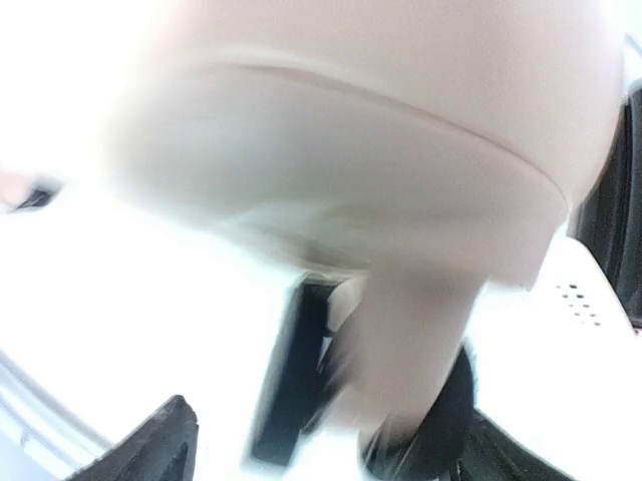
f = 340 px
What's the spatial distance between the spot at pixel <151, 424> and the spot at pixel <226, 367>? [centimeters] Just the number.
20.5

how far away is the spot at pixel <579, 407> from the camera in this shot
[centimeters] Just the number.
27.4

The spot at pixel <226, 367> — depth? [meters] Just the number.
0.267

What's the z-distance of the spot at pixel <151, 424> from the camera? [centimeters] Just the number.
7.2

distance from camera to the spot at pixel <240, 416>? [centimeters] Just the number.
26.9

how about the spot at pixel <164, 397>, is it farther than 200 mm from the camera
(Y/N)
Y.

